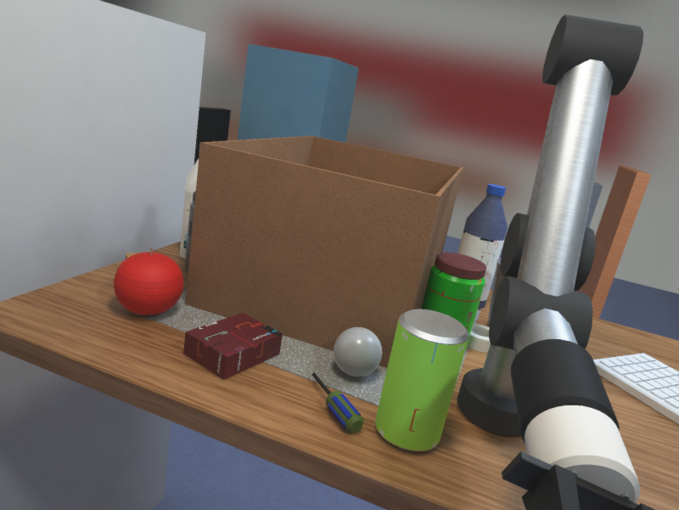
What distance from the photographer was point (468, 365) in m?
0.672

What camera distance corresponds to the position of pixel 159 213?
3.584ft

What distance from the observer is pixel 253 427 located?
0.473m

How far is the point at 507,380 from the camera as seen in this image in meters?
0.530

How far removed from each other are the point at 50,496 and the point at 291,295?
758 mm

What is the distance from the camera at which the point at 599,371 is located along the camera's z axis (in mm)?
710

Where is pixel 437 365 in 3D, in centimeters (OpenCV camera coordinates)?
(8.7, 9.8, 44.7)

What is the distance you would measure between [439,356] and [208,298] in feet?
1.155

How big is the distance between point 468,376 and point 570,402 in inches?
9.35

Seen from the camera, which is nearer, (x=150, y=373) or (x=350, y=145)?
(x=150, y=373)

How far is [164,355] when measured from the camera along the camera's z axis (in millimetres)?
563

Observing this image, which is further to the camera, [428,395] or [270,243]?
[270,243]

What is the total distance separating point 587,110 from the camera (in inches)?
18.68

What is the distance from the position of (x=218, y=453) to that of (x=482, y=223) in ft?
4.108

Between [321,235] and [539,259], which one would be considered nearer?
[539,259]

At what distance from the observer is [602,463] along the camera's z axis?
0.958ft

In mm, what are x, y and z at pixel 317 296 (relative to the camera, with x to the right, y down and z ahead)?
(-28, 51, 628)
